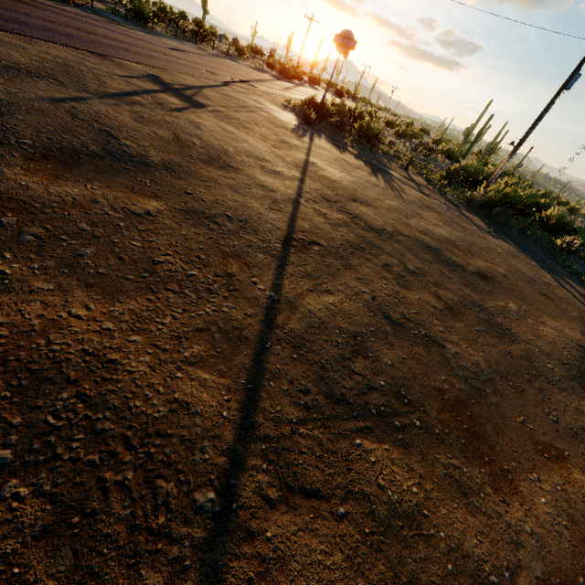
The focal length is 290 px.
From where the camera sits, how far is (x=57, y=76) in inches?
275

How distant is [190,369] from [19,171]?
3.87 m

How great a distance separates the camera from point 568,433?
14.4ft

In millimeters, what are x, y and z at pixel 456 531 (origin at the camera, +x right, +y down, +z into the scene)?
(1489, 2169, 2654)

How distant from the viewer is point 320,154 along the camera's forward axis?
38.1 ft

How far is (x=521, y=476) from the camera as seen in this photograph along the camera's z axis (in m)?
3.45

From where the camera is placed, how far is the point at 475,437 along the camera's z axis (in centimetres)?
365

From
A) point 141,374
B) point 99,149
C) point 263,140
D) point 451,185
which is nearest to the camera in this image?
point 141,374

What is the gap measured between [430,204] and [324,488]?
1320 centimetres

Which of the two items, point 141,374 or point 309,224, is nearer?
point 141,374

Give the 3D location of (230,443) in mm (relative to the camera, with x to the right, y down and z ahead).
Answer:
(-526, 1290, 2494)

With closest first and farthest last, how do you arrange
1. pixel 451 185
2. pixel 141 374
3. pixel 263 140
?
pixel 141 374 → pixel 263 140 → pixel 451 185

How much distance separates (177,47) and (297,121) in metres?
12.0

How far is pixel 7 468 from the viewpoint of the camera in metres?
1.89

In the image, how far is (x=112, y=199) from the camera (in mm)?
4414

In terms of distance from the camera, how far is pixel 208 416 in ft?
8.48

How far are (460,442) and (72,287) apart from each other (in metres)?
4.70

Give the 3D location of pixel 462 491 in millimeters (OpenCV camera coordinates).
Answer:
(1761, 2054, 3021)

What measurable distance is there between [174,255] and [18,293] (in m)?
1.67

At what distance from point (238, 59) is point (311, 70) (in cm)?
3349

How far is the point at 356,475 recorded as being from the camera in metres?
2.70

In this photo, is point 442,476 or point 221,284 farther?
point 221,284
